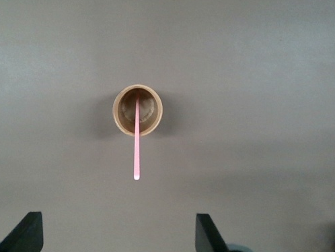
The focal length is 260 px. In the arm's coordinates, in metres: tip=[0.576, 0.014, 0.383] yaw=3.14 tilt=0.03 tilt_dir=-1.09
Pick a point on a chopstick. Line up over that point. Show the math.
Chopstick: pixel (137, 153)
Spot straight below the gripper: (134, 137)
Error right in the picture ≈ 0.008 m
Error up in the picture ≈ -0.004 m
Picture right, in the arm's axes = (cos(yaw), sin(yaw)) = (cos(3.14), sin(3.14)) = (-1.000, 0.002)
Picture up, in the arm's axes = (-sin(yaw), cos(yaw)) = (-0.002, -1.000)
Move = error right × picture right + error up × picture up = 0.008 × (-1.000, 0.002) + (-0.004) × (-0.002, -1.000) = (-0.008, 0.004) m
New position = tip + move = (0.576, 0.014) + (-0.008, 0.004) = (0.568, 0.018) m
Distance to move = √((-0.008)² + 0.004²) = 0.009 m
Lined up to begin with (within 0.02 m)? 0.009 < 0.02, so yes
